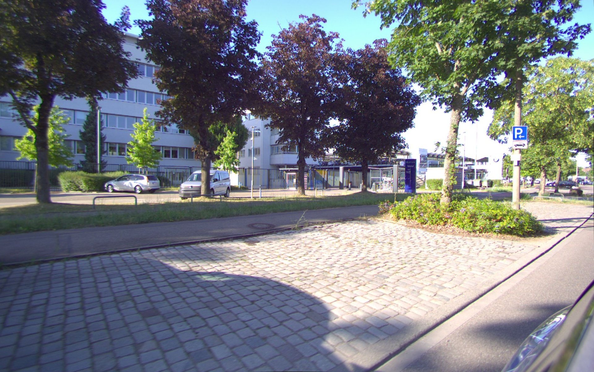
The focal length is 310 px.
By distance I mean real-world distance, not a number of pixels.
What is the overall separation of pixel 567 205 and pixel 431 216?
14.8 metres

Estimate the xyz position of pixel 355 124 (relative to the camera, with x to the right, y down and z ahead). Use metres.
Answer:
(4.31, -3.89, 21.36)

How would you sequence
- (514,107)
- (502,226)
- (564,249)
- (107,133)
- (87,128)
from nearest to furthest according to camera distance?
(564,249) < (502,226) < (514,107) < (87,128) < (107,133)

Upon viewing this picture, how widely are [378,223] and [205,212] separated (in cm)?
557

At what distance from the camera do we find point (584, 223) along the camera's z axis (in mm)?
11538

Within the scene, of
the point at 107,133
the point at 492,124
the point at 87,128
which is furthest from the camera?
the point at 107,133

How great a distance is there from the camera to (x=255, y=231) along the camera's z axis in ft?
25.4

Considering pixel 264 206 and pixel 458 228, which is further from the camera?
pixel 264 206

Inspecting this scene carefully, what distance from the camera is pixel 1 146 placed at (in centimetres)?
3483

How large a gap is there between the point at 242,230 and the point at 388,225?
4511 millimetres

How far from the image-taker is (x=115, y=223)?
8.05 meters

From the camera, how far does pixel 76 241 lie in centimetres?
605

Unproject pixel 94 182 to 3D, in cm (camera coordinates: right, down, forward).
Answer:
(-1608, -3, 2492)

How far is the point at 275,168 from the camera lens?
60669 mm

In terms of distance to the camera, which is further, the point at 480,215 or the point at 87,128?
the point at 87,128

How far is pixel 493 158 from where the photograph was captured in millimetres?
58713

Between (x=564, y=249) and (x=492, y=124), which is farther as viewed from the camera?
(x=492, y=124)

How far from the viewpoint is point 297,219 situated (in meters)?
8.63

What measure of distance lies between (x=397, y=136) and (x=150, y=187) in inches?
754

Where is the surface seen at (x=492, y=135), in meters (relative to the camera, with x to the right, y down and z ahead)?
(16.10, -3.66, 24.80)

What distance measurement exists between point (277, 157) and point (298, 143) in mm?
36831

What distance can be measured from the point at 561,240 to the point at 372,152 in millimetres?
15132

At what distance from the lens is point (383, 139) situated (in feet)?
71.4
